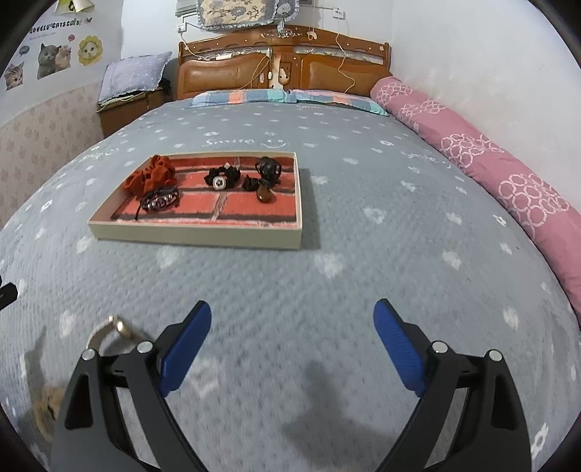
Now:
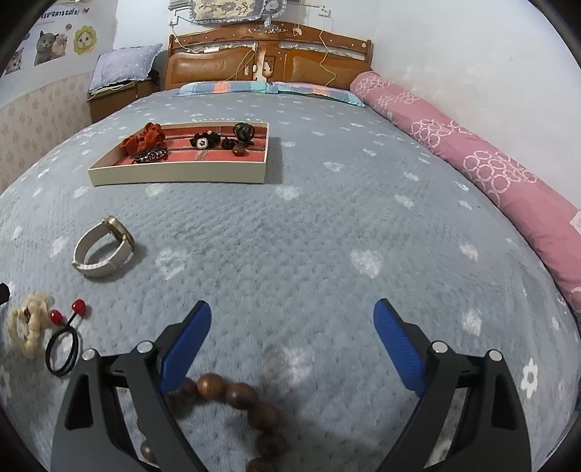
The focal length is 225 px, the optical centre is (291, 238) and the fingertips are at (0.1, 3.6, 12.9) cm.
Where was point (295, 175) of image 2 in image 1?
[334, 233]
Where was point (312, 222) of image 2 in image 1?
[360, 312]
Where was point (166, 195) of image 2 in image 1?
[182, 267]
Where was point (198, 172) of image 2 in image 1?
[218, 236]
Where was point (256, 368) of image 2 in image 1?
out of view
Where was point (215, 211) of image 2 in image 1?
[244, 298]
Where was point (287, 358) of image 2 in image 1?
out of view
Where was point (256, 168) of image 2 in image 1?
[289, 235]
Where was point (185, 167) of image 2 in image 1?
[202, 230]
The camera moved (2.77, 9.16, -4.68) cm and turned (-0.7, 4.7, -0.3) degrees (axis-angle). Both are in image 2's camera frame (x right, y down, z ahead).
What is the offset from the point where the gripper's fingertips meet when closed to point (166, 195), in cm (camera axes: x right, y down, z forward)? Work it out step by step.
Match in image 1: (182, 267)
Lens distortion: too large to triangulate
Depth ≈ 27.7 cm
Right of the camera ≈ -17.6 cm
Down from the camera ≈ -6.1 cm
Offset = (right, down, depth) - fingertips = (-17.6, -6.1, 27.7) - (0.1, 3.6, 12.9) = (-17.7, -9.7, 14.8) cm
Is that point where the fingertips would close? no
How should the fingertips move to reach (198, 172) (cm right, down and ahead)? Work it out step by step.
Match in image 1: (218, 236)
Lens distortion: too large to triangulate
Depth ≈ 29.6 cm
Right of the camera ≈ -13.6 cm
Down from the camera ≈ -9.6 cm
Offset = (right, down, depth) - fingertips = (-13.6, -9.6, 29.6) - (0.1, 3.6, 12.9) = (-13.7, -13.2, 16.7) cm
Is that point where the fingertips would close? no
